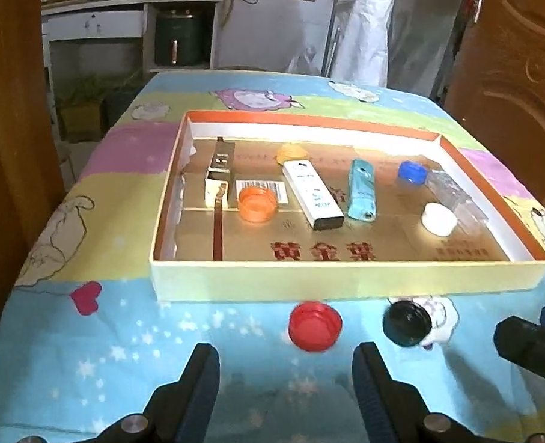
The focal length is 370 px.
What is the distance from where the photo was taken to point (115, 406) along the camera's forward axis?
15.1cm

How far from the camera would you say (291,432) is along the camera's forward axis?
154mm

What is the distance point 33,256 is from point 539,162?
2.958 feet

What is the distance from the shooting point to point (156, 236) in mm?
208

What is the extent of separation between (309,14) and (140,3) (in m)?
0.960

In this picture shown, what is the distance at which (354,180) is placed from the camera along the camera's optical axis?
31.0 centimetres

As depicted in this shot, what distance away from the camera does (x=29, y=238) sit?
0.773 ft

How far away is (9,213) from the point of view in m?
0.211

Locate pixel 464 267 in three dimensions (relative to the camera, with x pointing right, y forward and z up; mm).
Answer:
(126, 217, -28)

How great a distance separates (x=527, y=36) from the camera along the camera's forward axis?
0.677 m

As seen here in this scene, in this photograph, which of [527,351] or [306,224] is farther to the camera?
[306,224]

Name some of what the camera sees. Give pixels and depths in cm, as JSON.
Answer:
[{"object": "black cap", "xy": [407, 322], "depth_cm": 20.2}, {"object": "blue cap", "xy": [411, 172], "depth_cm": 35.2}, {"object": "orange cap", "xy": [257, 202], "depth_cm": 27.6}, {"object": "shallow cardboard tray", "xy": [347, 279], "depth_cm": 21.0}, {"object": "white box", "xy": [312, 195], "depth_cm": 28.7}, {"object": "white cap", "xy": [438, 219], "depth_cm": 28.7}]

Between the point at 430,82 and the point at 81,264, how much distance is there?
148.9 cm

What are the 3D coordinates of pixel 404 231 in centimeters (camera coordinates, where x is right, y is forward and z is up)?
(10.6, 28.6, -0.7)

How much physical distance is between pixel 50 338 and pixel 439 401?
0.221 m

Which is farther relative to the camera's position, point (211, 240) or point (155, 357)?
point (211, 240)

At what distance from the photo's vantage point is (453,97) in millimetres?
1075

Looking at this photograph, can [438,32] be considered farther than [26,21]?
Yes
